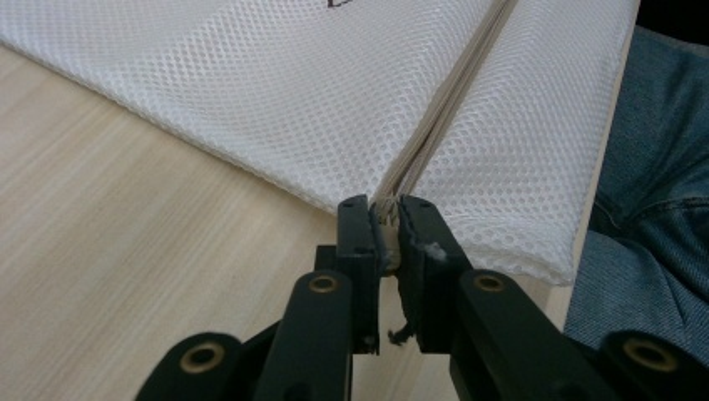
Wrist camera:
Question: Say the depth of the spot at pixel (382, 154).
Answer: Close to 5.6 inches.

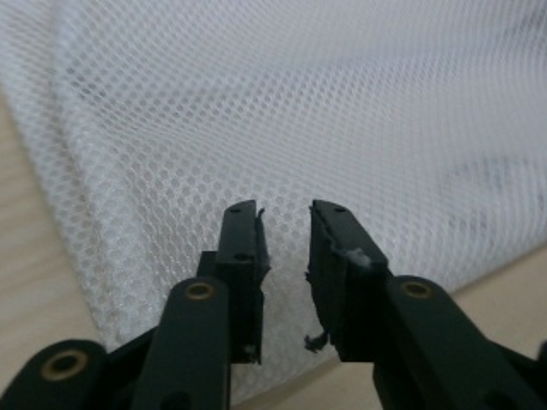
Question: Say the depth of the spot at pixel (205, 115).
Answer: Close to 6.0 inches.

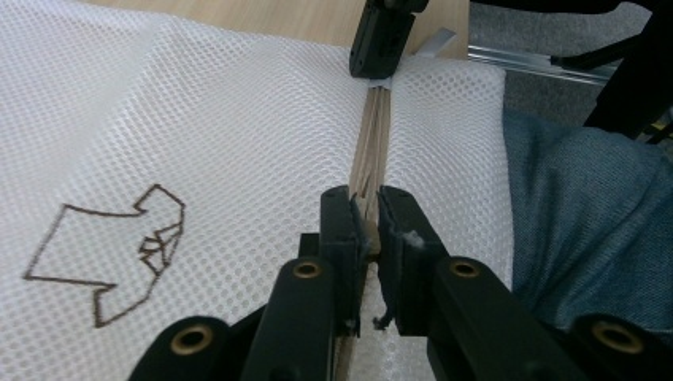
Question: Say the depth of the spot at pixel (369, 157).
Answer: Close to 6.9 inches.

